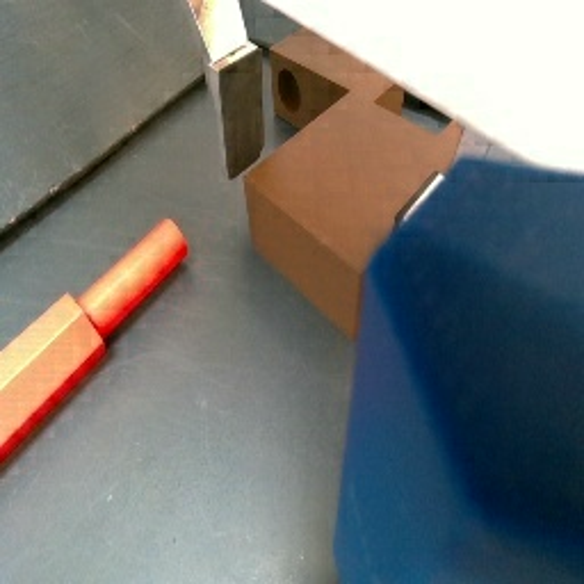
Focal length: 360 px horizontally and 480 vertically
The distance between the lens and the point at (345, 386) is thirteen centimetres.
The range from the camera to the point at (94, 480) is twelve centimetres.
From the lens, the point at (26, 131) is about eighteen centimetres away.
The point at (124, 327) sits fifteen centimetres from the camera.
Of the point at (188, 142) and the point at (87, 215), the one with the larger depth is the point at (188, 142).
